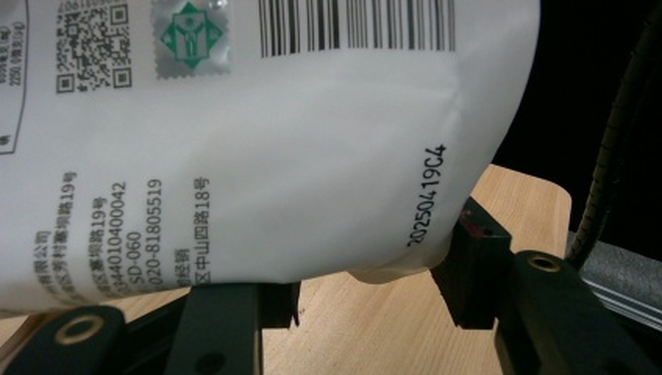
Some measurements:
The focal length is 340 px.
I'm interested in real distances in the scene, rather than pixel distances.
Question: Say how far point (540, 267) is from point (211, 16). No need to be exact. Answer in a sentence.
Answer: As the crow flies, point (540, 267) to point (211, 16) is 3 inches.

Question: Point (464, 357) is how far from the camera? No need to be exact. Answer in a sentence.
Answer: The camera is separated from point (464, 357) by 7 inches.

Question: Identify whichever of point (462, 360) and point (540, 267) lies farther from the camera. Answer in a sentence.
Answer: Between point (540, 267) and point (462, 360), the one that lies farther from the camera is point (462, 360).

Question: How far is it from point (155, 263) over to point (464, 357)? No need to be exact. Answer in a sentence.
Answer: Between point (155, 263) and point (464, 357), the distance is 7 inches.

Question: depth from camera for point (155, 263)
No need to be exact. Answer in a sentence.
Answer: The scene depth at point (155, 263) is 2 inches.

